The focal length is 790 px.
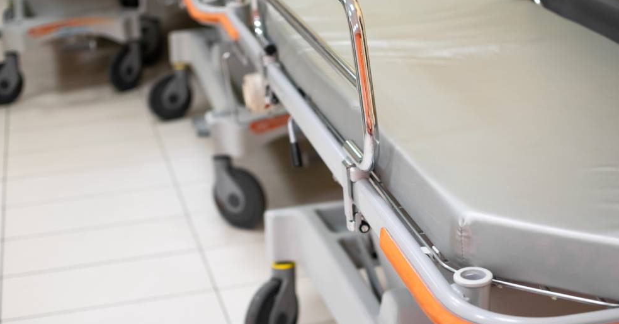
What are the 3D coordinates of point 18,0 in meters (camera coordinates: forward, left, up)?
(4.08, 1.49, 0.82)

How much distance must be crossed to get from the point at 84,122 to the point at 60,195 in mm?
759

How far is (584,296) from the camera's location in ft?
4.52

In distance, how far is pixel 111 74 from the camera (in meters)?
4.13

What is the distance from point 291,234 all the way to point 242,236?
749 mm

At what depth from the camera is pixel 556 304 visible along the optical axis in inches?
55.4

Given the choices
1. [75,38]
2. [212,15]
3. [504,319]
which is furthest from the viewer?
[75,38]

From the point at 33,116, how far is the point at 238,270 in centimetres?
180

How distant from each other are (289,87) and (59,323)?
41.4 inches

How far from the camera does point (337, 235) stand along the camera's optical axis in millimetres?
2014

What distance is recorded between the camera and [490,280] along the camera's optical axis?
115cm

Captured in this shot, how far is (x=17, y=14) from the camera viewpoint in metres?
4.02

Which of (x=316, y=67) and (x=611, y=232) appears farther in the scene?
(x=316, y=67)

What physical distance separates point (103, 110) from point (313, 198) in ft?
4.69

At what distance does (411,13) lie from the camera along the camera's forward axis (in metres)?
2.15

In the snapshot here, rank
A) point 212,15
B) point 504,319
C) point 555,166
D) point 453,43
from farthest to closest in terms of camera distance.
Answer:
point 212,15
point 453,43
point 555,166
point 504,319

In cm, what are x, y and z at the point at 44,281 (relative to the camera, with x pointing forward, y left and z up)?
(260, 87, -39)

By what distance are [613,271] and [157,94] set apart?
9.63 feet

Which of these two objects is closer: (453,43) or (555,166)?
(555,166)

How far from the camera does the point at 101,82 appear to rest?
4.32m

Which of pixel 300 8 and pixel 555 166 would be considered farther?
pixel 300 8

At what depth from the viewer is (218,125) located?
2.83 metres

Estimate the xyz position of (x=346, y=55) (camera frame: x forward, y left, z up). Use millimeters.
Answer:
(1889, -87, 255)
